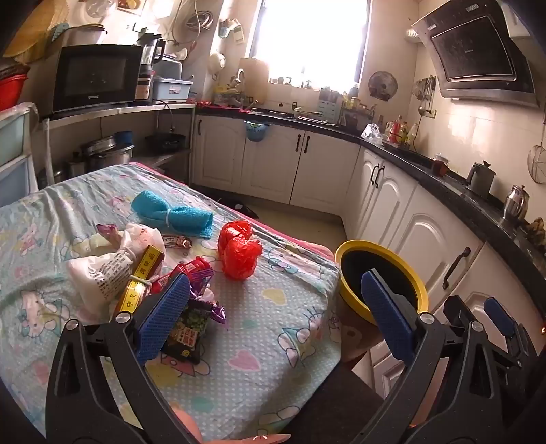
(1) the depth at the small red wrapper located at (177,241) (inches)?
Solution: Roughly 13.0 inches
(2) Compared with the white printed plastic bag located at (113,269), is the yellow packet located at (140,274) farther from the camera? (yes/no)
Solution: Yes
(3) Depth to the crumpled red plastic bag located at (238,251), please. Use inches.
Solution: Roughly 10.7 inches
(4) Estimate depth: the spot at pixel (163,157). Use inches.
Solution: Roughly 47.6 inches
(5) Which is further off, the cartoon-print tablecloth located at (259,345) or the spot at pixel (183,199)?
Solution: The spot at pixel (183,199)
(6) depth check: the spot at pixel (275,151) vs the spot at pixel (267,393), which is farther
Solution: The spot at pixel (275,151)
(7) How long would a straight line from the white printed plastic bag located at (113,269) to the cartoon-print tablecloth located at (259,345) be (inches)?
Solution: Roughly 7.5 inches
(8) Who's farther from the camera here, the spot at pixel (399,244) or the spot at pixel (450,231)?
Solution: The spot at pixel (399,244)
